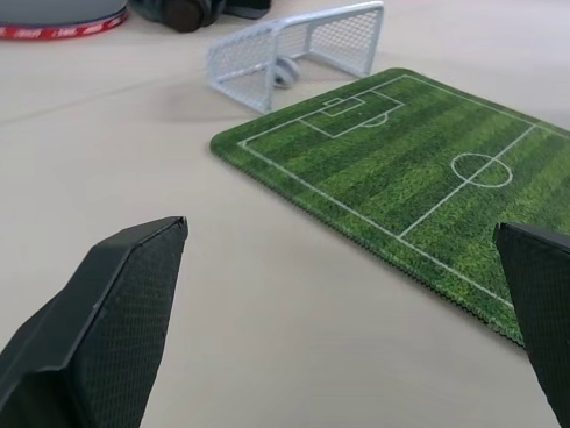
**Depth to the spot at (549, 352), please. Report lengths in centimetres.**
The camera is 7.8 cm from the spot at (549, 352).

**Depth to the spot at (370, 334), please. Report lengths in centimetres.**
The camera is 15.3 cm from the spot at (370, 334).

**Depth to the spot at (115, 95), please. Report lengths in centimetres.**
The camera is 29.0 cm from the spot at (115, 95).

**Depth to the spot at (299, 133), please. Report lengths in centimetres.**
The camera is 26.3 cm from the spot at (299, 133).

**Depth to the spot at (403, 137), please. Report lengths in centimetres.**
The camera is 26.9 cm from the spot at (403, 137).

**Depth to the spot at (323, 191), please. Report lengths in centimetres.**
The camera is 21.9 cm from the spot at (323, 191).

